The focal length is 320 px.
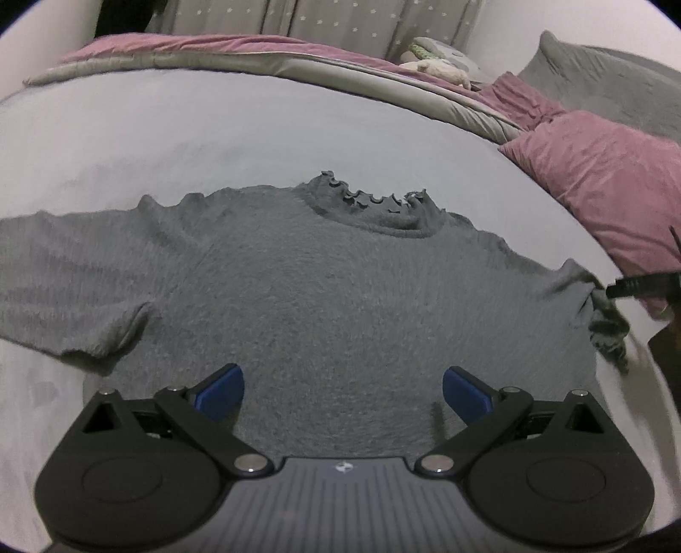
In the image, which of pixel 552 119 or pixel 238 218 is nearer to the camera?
pixel 238 218

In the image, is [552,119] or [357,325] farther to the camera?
[552,119]

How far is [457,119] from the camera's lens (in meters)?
0.788

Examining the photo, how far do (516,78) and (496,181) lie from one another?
41.34 inches

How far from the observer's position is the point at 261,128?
0.393 m

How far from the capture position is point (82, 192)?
214 millimetres

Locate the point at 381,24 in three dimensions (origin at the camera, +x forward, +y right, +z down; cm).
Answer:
(154.1, 26.6, -182.5)

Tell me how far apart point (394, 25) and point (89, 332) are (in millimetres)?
2387

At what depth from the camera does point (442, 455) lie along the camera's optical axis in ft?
0.200

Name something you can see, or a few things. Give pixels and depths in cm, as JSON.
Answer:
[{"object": "pale grey bed sheet", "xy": [178, 141], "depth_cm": 32.0}, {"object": "ruffled collar", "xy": [376, 218], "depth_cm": 28.0}]

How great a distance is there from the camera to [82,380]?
120 mm

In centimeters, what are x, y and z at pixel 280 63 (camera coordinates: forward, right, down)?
(68.4, -16.7, -63.0)

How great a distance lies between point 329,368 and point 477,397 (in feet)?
0.279

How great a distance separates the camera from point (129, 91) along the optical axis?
0.458 m

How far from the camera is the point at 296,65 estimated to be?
68.9 cm

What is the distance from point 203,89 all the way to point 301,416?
2.167 feet

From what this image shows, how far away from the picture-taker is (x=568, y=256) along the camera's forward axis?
0.391m

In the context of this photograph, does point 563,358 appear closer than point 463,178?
Yes
